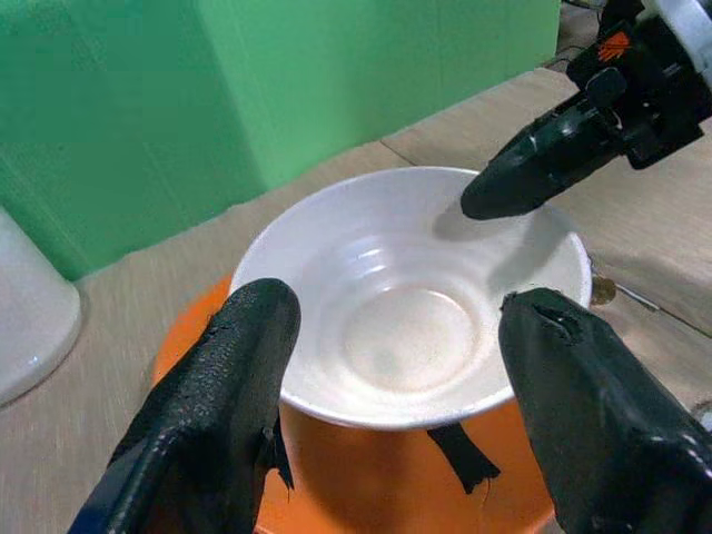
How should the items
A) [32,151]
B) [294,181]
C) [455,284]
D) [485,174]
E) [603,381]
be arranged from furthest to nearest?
[294,181]
[32,151]
[455,284]
[485,174]
[603,381]

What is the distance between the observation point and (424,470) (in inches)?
8.06

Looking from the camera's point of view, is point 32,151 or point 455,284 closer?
point 455,284

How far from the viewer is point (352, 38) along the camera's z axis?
1.257 ft

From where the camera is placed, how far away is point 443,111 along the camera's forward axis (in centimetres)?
47.1

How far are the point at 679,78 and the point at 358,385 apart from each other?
0.182 meters

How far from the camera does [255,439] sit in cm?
7.1

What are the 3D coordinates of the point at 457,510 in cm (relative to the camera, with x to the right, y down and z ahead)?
(4.1, 10.3, 19.1)

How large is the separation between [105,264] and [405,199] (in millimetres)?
266

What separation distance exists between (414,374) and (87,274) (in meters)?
0.292

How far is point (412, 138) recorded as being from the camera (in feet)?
1.447

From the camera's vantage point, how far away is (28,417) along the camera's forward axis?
27.7 cm

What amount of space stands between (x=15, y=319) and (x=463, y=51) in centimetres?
43.4

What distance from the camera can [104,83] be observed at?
30.7cm

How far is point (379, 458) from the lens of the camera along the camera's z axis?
0.210 metres

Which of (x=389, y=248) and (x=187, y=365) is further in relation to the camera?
(x=389, y=248)

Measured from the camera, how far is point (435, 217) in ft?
0.823

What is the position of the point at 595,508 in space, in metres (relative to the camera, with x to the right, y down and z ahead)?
(0.034, 0.035, 0.064)

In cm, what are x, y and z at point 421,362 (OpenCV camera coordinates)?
(3.1, 4.9, 23.1)

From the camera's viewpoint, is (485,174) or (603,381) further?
(485,174)

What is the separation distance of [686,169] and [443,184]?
0.213m

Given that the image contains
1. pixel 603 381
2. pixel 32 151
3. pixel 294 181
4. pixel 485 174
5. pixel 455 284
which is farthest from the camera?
pixel 294 181

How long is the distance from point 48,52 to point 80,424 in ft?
0.755
